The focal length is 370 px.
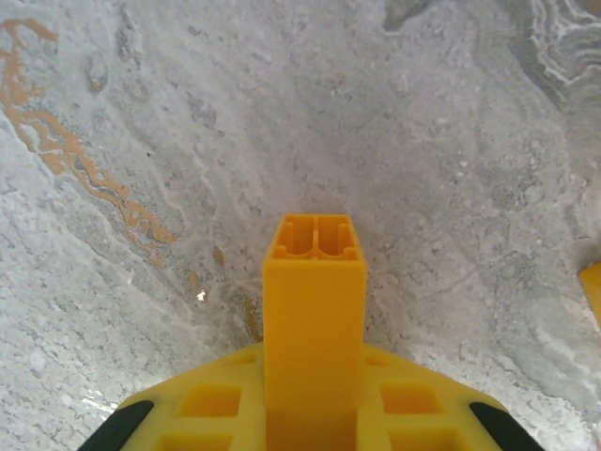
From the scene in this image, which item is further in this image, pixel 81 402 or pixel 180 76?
pixel 81 402

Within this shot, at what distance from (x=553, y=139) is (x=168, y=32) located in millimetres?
86

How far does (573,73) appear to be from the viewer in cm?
7.7

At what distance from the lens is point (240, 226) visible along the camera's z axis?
8.6cm

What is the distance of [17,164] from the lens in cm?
8.3

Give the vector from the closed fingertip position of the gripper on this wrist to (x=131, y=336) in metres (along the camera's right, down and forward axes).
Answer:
(-0.045, -0.007, 0.000)

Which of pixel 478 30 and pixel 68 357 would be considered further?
pixel 68 357

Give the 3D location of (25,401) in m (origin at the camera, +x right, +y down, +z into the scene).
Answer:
(-0.075, 0.047, 0.098)

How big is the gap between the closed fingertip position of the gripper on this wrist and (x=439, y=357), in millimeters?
33

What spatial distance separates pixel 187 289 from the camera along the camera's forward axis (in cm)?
9.0

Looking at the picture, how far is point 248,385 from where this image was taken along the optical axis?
69 mm

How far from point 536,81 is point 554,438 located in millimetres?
93

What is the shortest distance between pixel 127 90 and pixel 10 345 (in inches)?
2.86

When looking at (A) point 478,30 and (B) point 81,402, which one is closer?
(A) point 478,30

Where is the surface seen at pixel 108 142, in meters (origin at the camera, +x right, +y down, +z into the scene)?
(-0.044, -0.019, 0.082)

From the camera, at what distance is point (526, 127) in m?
0.08

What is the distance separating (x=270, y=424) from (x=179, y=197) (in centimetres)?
5.1

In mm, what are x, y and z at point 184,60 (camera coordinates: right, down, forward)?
(-25, -35, 77)

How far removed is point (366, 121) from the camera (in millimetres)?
80

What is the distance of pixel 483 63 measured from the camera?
76 mm

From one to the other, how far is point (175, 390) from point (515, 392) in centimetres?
8.5

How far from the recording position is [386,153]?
8.1 centimetres

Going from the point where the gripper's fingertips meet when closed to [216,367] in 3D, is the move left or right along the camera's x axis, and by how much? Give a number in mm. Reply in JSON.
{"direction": "left", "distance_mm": 19}

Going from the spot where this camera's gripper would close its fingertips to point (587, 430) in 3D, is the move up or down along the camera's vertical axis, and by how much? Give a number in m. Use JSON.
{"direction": "down", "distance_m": 0.020}

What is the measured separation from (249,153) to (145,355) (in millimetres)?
59
